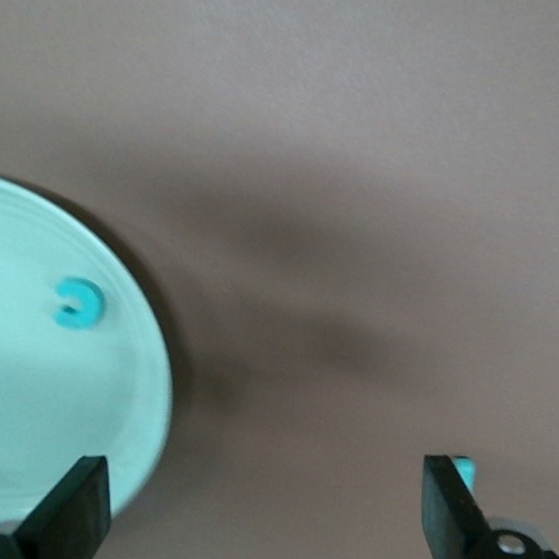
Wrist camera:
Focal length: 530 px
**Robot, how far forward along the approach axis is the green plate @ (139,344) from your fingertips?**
The green plate @ (139,344) is 92 mm ahead.

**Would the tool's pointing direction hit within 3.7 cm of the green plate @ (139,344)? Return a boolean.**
False

